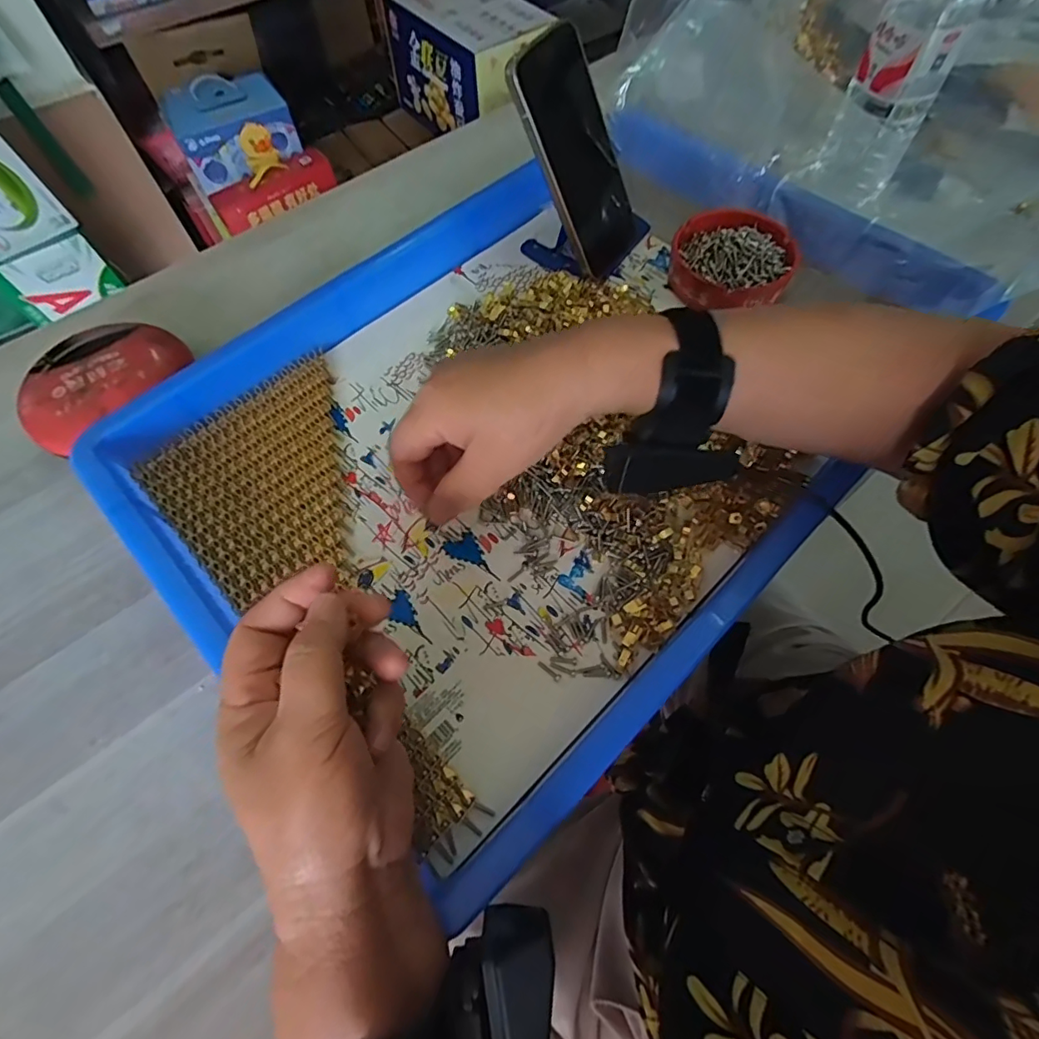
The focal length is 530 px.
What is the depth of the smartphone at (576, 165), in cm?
40.8
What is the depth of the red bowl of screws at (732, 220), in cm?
43.0
